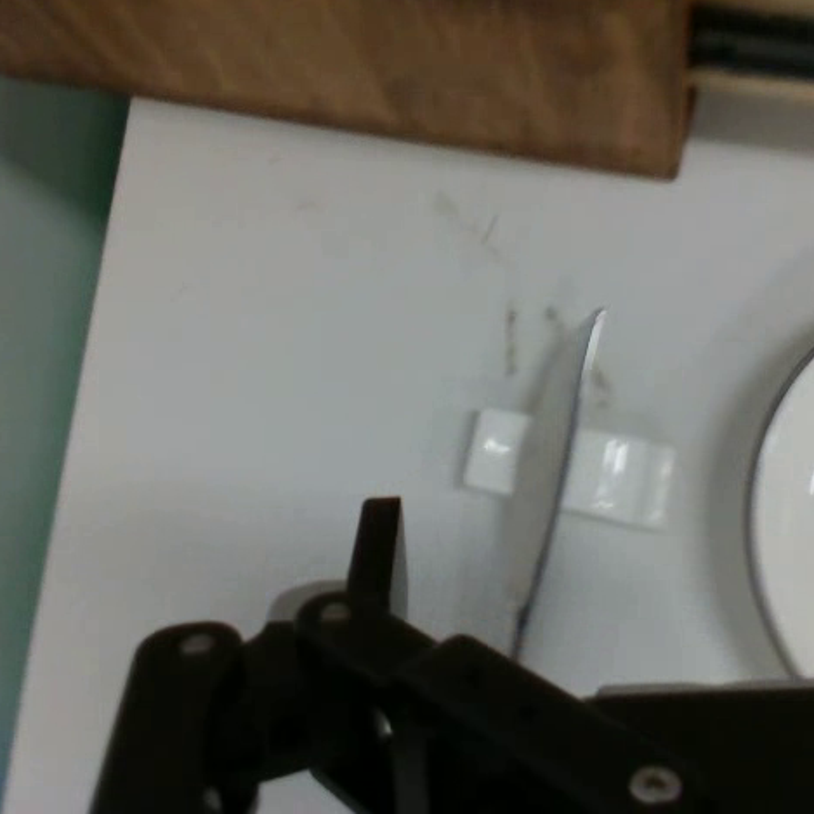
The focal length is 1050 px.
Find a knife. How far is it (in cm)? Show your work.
Position in the image: (531, 518)
Edge pixels: (508, 608), (576, 328)
Size in the image = sqrt((576 - 508)**2 + (608 - 328)**2) = 288 px
Actual size ~ 10.9 cm
Depth = focal length * actual size / size in the image = 1050 * 10.9 / 288 = 39.7 cm
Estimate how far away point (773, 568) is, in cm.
35.3
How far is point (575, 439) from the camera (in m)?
0.379
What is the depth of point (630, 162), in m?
0.397
